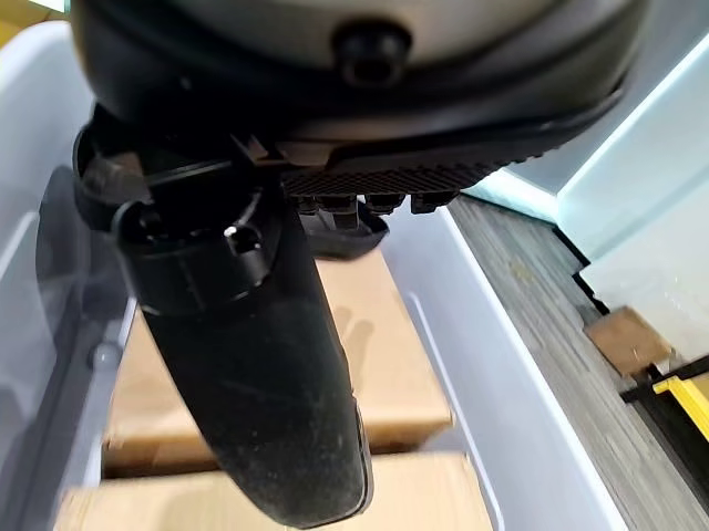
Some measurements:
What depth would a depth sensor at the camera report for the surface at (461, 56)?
Estimated at 4.3 cm.
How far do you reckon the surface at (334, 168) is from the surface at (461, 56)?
Approximately 2.5 cm.
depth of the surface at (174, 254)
Looks like 5.4 cm.
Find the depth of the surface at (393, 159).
Estimated at 5.6 cm.
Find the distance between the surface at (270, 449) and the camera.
The surface at (270, 449) sits about 7.8 cm away.
